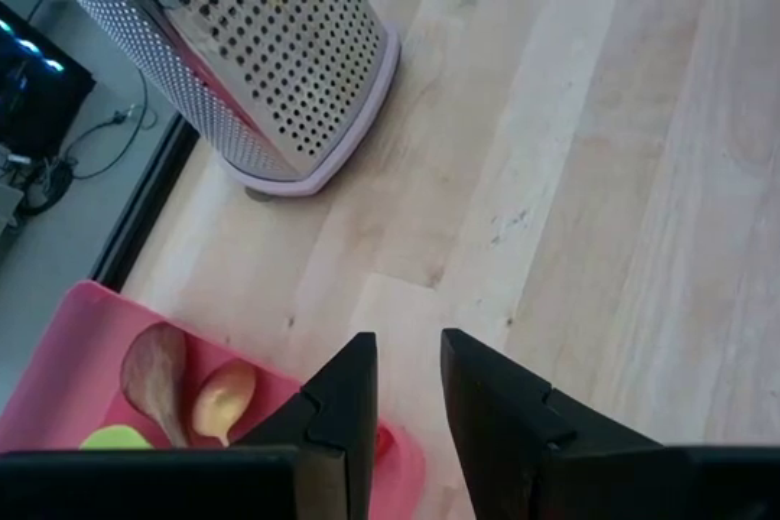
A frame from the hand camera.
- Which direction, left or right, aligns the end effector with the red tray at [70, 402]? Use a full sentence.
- The red tray at [70, 402] is positioned to the gripper's left.
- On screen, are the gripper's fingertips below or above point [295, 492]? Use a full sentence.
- The gripper's fingertips appear above point [295, 492] in the picture.
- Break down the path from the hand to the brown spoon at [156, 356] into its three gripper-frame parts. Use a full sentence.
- For the tool tip to get to the brown spoon at [156, 356], move it 6.0 inches left, 4.6 inches down and 7.4 inches forward.
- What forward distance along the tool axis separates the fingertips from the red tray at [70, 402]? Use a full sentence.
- Looking down the gripper's axis, the fingertips are behind the red tray at [70, 402] by 7.7 inches.
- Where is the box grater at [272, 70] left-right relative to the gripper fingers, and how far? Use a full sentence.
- Lining my fingers up with the box grater at [272, 70] takes a sideways move of 2.4 inches left.
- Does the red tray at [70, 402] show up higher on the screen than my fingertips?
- No.
